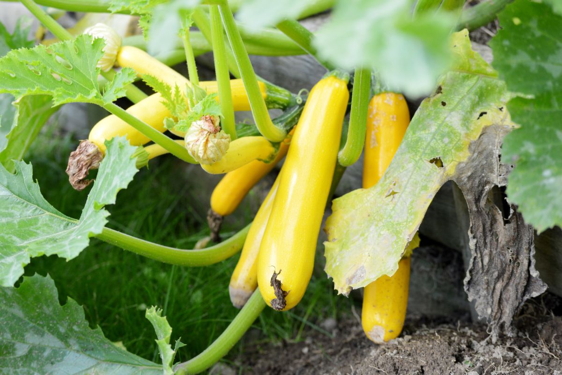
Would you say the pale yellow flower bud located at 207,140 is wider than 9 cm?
No
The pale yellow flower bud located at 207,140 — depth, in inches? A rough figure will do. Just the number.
25
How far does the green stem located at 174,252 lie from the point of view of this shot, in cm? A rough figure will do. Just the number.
72
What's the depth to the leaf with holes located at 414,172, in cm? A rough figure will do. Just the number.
68
